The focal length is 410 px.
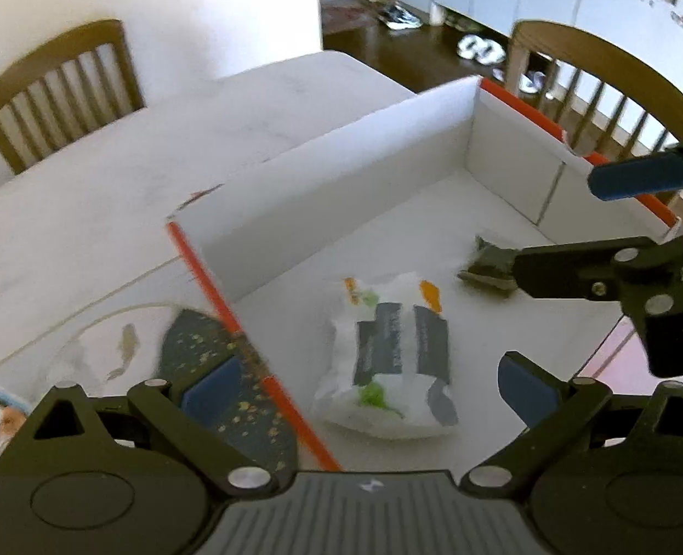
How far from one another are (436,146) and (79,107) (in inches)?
40.86

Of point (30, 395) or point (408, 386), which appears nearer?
point (408, 386)

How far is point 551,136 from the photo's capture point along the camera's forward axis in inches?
10.89

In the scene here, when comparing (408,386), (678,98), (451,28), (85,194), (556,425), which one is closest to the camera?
(556,425)

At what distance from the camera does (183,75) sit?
105.8 cm

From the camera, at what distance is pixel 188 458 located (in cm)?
6.6

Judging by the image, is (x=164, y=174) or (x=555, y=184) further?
(x=164, y=174)

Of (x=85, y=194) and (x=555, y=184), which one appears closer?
(x=555, y=184)

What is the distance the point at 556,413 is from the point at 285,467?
0.216 m

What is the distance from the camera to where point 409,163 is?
1.102 ft

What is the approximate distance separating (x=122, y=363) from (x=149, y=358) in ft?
0.085

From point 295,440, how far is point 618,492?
23.9 centimetres

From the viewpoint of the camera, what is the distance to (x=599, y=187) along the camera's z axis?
17.6 cm

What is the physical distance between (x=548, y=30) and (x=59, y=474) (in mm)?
861

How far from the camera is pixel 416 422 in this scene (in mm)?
223

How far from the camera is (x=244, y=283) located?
0.311 meters

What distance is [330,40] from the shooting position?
85.08 inches

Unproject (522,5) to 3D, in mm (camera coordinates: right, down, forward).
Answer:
(886, -1358, 1576)

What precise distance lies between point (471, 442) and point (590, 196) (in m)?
0.205

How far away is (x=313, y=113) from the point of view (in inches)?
18.18

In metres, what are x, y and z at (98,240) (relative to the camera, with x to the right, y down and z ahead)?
(-0.250, -0.035, 0.368)

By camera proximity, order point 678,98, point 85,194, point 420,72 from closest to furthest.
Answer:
point 85,194 → point 678,98 → point 420,72

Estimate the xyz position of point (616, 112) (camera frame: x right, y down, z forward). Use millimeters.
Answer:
(528, -315, 615)
